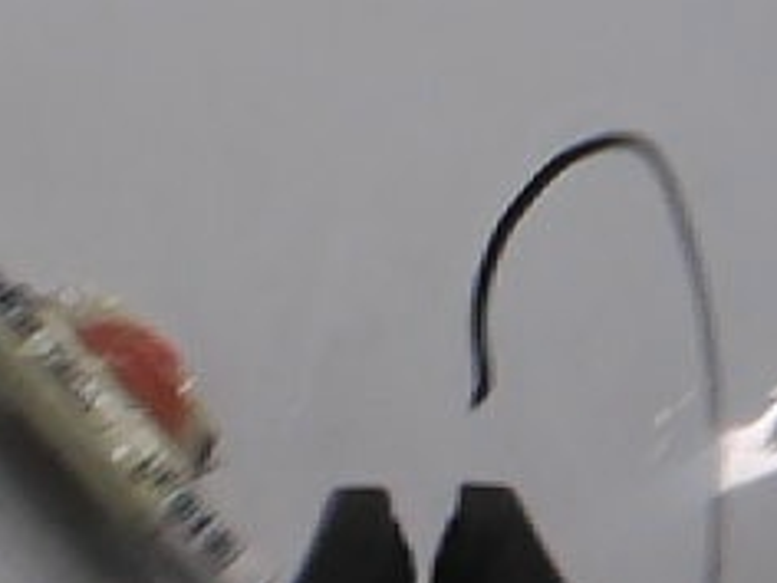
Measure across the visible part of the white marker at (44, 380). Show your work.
True size ≈ 1.8 cm
Opposite edges: (10, 410), (87, 343)
Size in pixels = √((87 − 10)² + (410 − 343)²) = 102 px
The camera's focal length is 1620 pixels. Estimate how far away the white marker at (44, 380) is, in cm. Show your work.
Distance = focal length × true size ÷ size in pixels = 1620 × 1.8 ÷ 102 = 28.6 cm
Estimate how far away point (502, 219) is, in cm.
35.4
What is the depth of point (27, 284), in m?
0.31
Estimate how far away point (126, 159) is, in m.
0.33
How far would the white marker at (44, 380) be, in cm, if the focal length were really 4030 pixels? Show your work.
Distance = focal length × true size ÷ size in pixels = 4030 × 1.8 ÷ 102 = 71.1 cm
